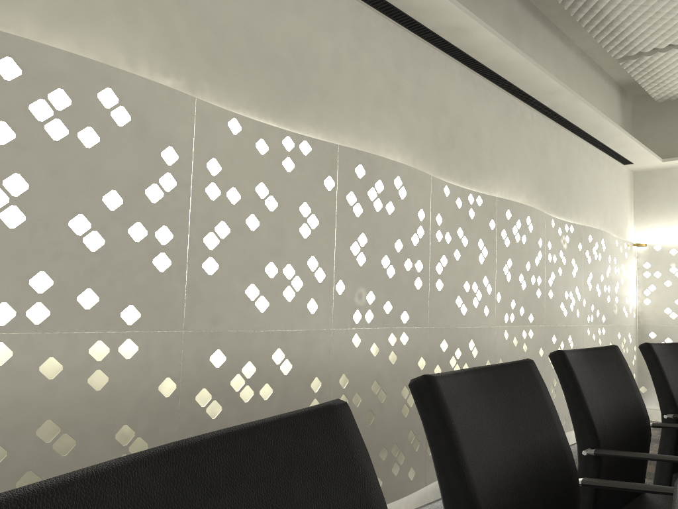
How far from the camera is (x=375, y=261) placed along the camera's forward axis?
2231 mm

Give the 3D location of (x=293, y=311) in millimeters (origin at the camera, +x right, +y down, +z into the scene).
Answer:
(-145, 183, 1877)

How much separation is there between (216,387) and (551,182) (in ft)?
8.88

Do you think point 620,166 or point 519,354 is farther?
point 620,166

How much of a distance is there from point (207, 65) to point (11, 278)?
2.74 feet

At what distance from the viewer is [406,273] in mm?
2379

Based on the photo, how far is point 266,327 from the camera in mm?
1785

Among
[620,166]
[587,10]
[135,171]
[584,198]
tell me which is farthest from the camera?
[620,166]

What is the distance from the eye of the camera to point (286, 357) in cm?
185

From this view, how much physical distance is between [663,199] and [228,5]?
4.18 meters

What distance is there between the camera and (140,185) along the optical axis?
151cm

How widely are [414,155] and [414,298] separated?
62 centimetres

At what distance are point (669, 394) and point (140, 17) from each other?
74.5 inches

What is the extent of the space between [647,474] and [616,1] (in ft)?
8.22

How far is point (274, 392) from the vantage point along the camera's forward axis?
182cm

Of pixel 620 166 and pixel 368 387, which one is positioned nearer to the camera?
pixel 368 387

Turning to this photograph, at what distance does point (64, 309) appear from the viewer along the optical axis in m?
1.38

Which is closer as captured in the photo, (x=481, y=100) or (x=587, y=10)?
(x=481, y=100)

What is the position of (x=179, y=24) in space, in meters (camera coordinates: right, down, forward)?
(-0.46, -0.66, 1.68)

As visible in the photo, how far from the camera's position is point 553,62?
3.72 metres

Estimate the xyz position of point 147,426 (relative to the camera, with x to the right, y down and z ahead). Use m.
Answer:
(-0.49, 0.44, 1.51)

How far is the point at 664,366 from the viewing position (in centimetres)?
185

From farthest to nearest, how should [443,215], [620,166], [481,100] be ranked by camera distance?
[620,166]
[481,100]
[443,215]
